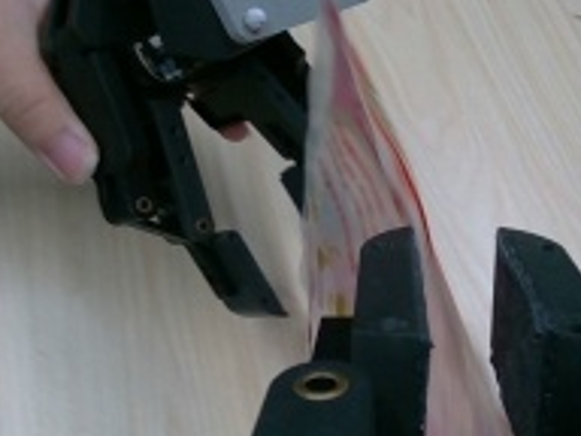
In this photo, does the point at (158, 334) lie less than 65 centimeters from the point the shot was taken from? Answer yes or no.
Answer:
yes
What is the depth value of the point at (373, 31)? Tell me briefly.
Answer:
About 42.3 centimeters from the camera.
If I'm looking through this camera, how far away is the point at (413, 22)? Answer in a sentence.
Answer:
I'd estimate 42.9 centimeters.
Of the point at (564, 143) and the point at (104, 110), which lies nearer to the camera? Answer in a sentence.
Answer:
The point at (104, 110) is closest.
